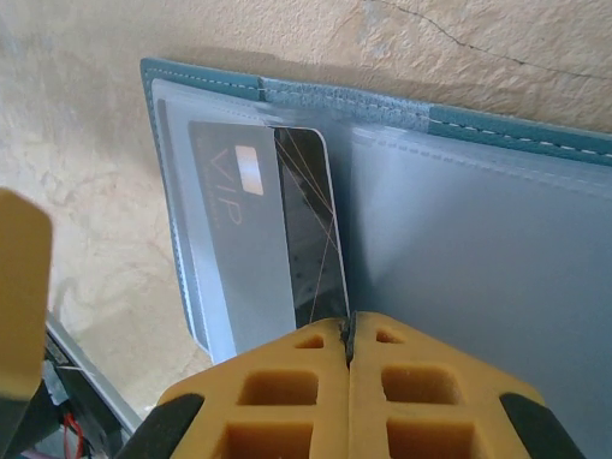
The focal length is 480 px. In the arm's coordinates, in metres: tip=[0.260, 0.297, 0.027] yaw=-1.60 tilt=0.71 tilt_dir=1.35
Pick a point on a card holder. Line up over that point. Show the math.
Card holder: pixel (581, 275)
Where the gripper would land: (392, 307)
Error right in the image ≈ 0.035 m
Error up in the image ≈ 0.023 m
Image right, in the arm's axes = (cos(yaw), sin(yaw)) = (cos(-1.60), sin(-1.60)) = (-0.029, -1.000)
Image up, in the arm's axes = (-sin(yaw), cos(yaw)) = (1.000, -0.029)
Move = error right * image right + error up * image up = 0.035 * (-0.029, -1.000) + 0.023 * (1.000, -0.029) = (0.022, -0.036) m
New position = tip + move = (0.260, 0.297) + (0.022, -0.036) = (0.282, 0.261) m
Length of the move = sqrt(0.022^2 + (-0.036)^2) = 0.042 m
Already lined up (within 0.02 m)? 0.042 >= 0.02, so no
